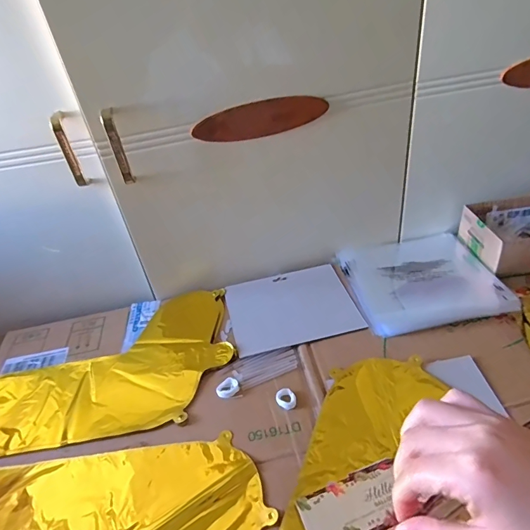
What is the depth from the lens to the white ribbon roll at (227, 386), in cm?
53.7
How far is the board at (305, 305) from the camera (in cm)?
65.1
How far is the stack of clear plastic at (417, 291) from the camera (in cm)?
66.0
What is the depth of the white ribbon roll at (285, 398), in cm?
51.6
